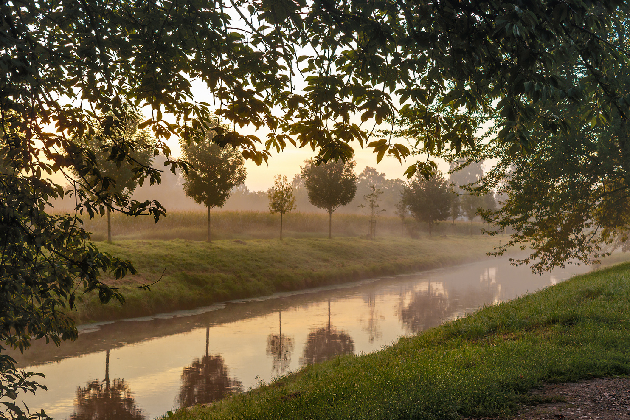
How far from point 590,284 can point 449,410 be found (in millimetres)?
10231

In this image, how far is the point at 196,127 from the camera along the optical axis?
6548 mm

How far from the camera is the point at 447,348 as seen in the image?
28.9 feet

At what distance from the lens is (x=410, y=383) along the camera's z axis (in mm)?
6012

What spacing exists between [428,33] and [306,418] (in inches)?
164

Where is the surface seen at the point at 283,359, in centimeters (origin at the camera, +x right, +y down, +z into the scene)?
(-79, 379, 1183)

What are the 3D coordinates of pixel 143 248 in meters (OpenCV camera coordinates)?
(-8.29, 1.87, 22.48)

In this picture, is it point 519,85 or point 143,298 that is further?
point 143,298

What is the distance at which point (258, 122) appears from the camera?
553 cm

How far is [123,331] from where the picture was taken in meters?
14.6

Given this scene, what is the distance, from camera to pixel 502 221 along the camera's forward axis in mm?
19315

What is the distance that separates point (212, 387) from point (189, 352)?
9.61 feet

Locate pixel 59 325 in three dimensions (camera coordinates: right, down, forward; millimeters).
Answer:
(-2523, 1141, 4593)

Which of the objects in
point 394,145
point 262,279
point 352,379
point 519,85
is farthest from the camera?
point 262,279

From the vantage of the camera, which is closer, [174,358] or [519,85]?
[519,85]

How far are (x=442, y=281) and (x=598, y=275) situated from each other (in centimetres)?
1339

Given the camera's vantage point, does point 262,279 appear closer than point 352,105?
No

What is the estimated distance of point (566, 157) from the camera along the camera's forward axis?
17924mm

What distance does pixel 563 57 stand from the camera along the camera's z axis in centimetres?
463

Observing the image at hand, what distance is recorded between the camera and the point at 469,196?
2644 inches

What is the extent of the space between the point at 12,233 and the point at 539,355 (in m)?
7.15

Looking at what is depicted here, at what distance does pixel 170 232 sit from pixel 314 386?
27444 mm

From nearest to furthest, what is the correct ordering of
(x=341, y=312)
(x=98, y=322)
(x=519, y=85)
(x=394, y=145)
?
(x=519, y=85)
(x=394, y=145)
(x=98, y=322)
(x=341, y=312)
